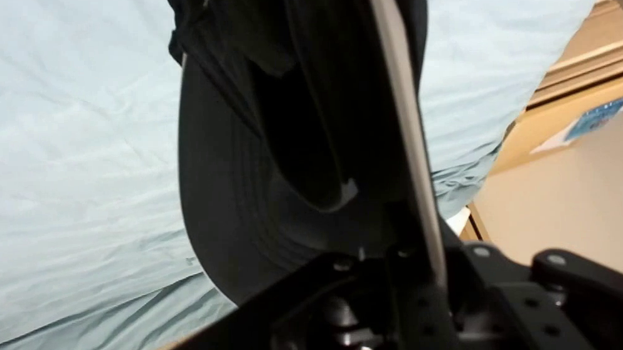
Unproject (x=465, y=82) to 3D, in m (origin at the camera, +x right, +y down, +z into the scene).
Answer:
(0.201, -0.121, 0.598)

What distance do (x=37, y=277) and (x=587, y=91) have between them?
125.8cm

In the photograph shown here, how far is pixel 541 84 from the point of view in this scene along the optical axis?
3.729 feet

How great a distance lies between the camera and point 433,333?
8.6 cm

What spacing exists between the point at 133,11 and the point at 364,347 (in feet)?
0.965

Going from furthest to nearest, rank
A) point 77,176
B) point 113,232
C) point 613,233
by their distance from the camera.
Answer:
point 613,233
point 113,232
point 77,176

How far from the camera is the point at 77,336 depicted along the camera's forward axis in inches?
41.65

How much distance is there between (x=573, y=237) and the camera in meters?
1.450

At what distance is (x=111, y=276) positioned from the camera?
2.895ft

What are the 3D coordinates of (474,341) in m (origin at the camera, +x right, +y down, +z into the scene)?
(0.034, 0.034, 0.093)

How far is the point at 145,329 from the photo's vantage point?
1065 millimetres

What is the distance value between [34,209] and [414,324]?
0.566 m

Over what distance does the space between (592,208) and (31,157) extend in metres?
1.575

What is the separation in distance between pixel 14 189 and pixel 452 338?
0.528 metres

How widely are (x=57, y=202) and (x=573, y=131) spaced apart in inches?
54.04

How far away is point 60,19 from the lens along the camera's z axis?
1.037 feet

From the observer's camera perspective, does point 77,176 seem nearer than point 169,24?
No

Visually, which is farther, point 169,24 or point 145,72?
point 145,72

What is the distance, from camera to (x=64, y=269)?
758 mm

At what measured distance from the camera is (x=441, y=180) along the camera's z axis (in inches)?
39.21

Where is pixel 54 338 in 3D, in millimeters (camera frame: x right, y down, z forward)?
(-579, 369, 1055)

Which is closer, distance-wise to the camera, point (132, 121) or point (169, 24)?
point (169, 24)

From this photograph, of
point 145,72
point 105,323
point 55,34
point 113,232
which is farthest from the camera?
point 105,323
